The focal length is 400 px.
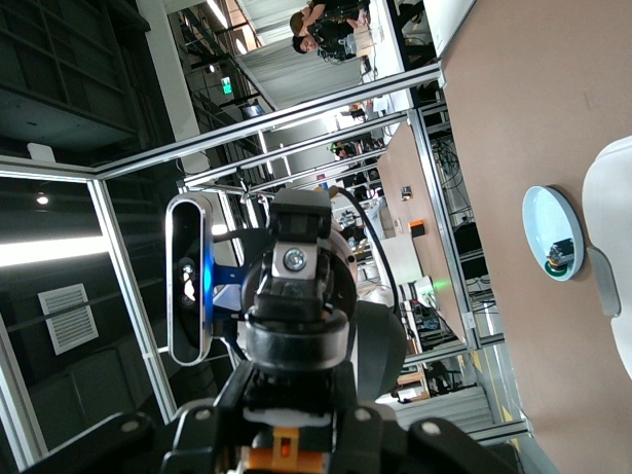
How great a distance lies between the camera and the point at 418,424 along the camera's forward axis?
0.111 meters

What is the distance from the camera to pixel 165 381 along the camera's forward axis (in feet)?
4.512

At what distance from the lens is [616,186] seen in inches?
12.16

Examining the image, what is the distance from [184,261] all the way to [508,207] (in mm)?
918

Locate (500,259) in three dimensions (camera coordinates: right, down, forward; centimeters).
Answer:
(51.9, 6.4, 110.2)

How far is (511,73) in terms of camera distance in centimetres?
76.1

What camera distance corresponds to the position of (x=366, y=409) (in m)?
0.118

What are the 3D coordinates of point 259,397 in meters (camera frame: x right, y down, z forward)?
(-0.018, 0.052, 0.129)

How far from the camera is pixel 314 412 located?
12.2 cm

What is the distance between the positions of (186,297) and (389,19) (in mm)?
1948

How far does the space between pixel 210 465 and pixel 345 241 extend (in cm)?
14.9

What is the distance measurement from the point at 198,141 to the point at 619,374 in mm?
1217

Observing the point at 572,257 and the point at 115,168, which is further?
the point at 115,168

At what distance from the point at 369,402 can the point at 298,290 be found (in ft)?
0.144

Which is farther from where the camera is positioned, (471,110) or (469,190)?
(469,190)

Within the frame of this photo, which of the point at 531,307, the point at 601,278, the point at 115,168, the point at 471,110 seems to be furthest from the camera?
the point at 115,168

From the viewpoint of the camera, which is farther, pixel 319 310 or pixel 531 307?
pixel 531 307

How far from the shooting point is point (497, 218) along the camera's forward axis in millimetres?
1045

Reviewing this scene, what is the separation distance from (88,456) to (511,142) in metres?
0.916

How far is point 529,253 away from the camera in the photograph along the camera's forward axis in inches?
35.22

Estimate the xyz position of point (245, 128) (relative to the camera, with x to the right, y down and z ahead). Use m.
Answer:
(-0.225, -0.347, 1.275)

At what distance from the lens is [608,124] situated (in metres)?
0.523

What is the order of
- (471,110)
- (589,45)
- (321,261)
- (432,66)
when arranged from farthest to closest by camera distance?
(432,66) > (471,110) > (589,45) > (321,261)
